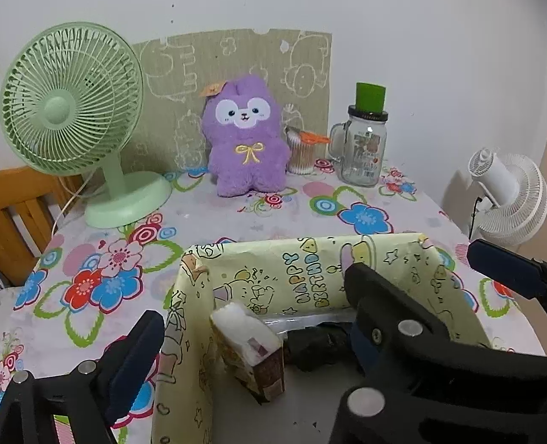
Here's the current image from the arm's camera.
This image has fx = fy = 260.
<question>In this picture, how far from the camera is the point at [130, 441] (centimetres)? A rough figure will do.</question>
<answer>13 cm.</answer>
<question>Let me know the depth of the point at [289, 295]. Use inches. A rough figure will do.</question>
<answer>8 in.</answer>
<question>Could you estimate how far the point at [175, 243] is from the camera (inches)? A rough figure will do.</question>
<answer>13 in.</answer>
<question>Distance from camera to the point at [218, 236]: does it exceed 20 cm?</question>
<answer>Yes.</answer>
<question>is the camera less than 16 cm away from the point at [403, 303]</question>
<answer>Yes.</answer>
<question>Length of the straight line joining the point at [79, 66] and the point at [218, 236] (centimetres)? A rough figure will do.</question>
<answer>29 cm.</answer>
